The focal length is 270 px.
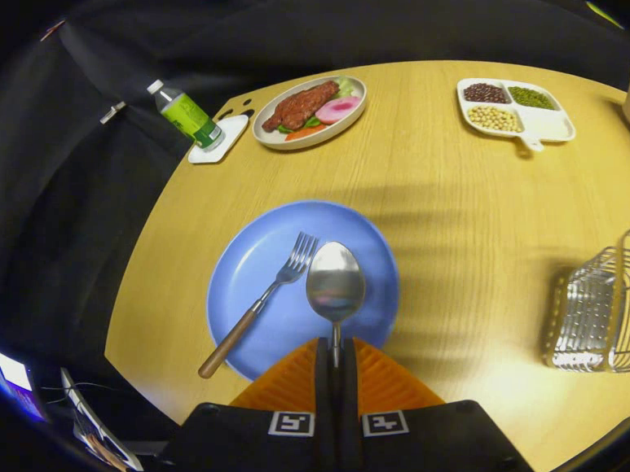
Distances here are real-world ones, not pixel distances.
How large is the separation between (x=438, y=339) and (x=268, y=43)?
0.71 metres

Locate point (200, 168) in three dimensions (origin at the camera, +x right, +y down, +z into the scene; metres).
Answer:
(-0.238, -0.159, 0.497)

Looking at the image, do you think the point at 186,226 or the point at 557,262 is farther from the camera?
the point at 186,226

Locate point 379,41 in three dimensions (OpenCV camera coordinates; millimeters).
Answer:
(125, -482, 412)

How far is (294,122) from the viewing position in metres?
0.39

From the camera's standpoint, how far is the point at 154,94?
36.5cm

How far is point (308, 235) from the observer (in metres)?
0.28

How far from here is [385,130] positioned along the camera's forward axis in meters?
0.33

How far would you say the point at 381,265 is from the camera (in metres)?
0.23

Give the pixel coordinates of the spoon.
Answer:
(336, 286)

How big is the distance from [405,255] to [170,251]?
360 millimetres

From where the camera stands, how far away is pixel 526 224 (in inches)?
7.69

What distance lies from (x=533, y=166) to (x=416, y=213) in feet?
0.53

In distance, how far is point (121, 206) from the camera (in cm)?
73.1

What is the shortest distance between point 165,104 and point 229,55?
0.28 m

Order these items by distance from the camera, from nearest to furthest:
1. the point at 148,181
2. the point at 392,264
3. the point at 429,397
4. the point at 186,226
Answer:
the point at 429,397 < the point at 392,264 < the point at 186,226 < the point at 148,181

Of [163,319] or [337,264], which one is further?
[163,319]

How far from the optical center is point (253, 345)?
24.4cm
